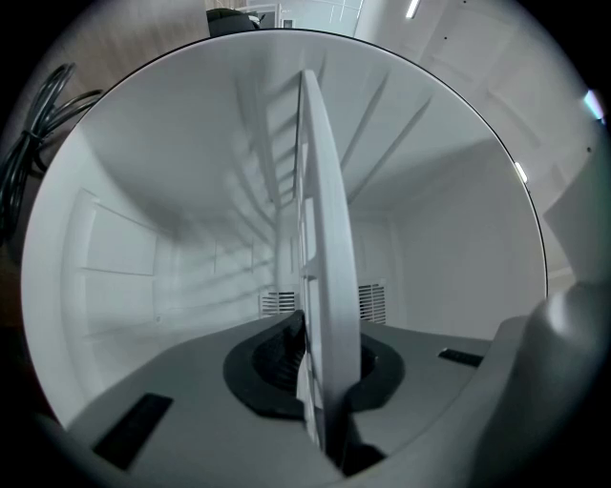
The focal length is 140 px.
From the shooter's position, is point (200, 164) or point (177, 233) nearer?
point (200, 164)

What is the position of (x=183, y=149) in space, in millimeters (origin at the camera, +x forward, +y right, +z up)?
(107, -128, 98)

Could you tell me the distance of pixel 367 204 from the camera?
21.0 cm

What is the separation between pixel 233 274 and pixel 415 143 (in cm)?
26.4

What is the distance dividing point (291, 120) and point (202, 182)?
129 mm

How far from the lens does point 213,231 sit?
0.651ft

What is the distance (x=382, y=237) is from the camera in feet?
0.761

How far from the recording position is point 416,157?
112 mm

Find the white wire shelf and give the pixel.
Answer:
(325,220)

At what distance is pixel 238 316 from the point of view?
0.592 ft

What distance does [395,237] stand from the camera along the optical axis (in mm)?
228

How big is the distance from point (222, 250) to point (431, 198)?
0.299m

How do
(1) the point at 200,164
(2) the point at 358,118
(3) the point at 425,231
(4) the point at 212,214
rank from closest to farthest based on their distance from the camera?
(2) the point at 358,118
(1) the point at 200,164
(3) the point at 425,231
(4) the point at 212,214

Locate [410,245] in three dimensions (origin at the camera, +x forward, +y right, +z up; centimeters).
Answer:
(19.5, 16.3, -0.4)

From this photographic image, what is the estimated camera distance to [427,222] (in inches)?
6.36

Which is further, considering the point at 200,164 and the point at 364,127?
the point at 200,164

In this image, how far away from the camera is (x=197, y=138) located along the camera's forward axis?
8.6 centimetres

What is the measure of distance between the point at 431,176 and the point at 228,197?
0.840 ft
